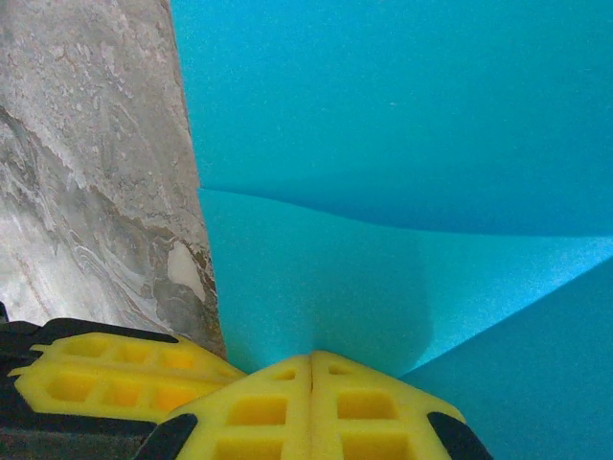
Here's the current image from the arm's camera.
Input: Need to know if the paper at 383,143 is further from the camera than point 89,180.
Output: No.
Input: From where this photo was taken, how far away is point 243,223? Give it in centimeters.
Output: 10 cm.
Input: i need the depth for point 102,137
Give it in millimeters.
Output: 141 mm.
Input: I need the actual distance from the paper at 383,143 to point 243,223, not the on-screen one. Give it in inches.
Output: 2 in.
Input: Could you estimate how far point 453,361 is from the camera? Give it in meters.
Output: 0.07 m.
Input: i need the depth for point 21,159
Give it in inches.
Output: 8 in.
